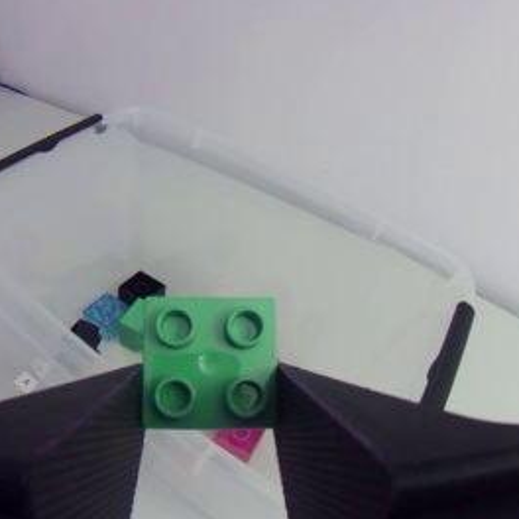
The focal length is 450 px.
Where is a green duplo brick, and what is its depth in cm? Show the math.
Pixel: (209, 362)
Opposite edges: (144, 362), (276, 362)
Span in pixels = 276 - 144 = 132 px
Actual span: about 3.0 cm
Distance from the camera = focal length * actual span / span in pixels = 450 * 3.0 / 132 = 10.2 cm
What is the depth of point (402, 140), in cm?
45.4
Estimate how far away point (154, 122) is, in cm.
32.8
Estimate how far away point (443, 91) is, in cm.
39.7
